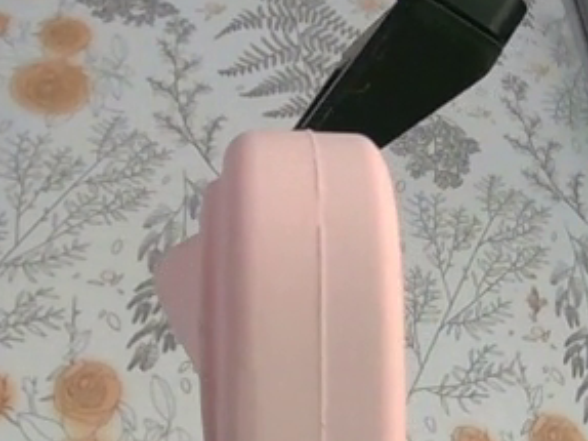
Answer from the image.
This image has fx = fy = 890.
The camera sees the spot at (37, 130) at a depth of 0.439 m.
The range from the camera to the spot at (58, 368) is 0.366 m.
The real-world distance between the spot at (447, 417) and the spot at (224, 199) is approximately 0.345 m.
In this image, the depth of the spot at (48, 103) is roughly 0.451 m.
